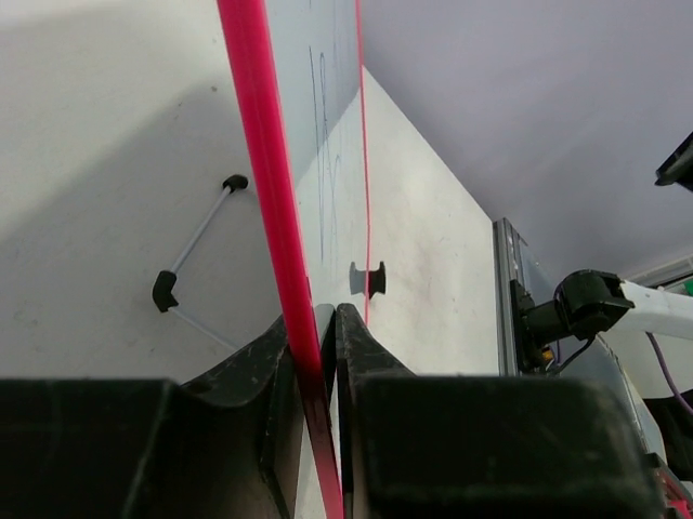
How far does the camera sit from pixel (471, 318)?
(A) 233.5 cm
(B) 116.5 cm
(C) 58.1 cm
(C) 58.1 cm
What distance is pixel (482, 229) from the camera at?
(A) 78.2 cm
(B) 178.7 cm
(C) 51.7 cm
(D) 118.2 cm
(A) 78.2 cm
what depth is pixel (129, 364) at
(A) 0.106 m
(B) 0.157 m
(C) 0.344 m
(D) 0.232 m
(D) 0.232 m
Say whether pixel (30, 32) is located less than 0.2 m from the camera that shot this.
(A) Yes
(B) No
(B) No
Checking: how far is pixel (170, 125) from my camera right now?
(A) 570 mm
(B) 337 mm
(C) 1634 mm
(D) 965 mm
(B) 337 mm
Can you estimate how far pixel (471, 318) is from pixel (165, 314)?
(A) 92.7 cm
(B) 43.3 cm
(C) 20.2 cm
(B) 43.3 cm
